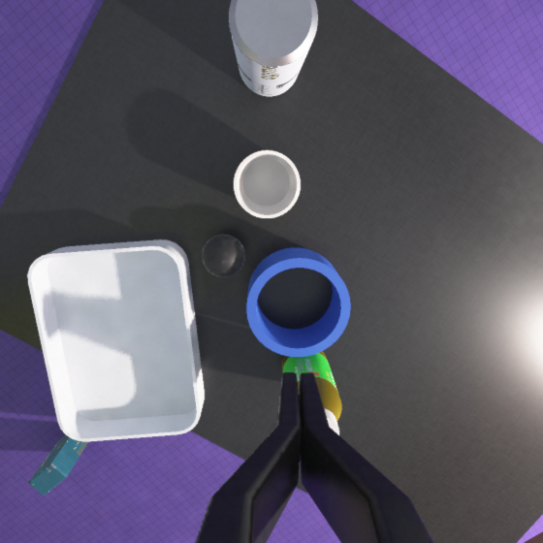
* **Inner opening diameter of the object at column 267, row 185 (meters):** 0.050
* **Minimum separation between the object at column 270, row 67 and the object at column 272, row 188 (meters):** 0.047
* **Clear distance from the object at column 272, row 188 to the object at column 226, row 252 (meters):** 0.030
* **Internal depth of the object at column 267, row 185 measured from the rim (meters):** 0.043
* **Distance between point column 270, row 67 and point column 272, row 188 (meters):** 0.148
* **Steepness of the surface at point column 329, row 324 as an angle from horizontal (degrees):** 90
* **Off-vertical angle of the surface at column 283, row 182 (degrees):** 89
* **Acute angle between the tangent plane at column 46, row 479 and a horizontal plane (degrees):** 0
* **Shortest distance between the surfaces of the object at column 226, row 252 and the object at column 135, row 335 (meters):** 0.017
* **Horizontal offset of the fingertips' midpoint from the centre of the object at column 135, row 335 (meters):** 0.175
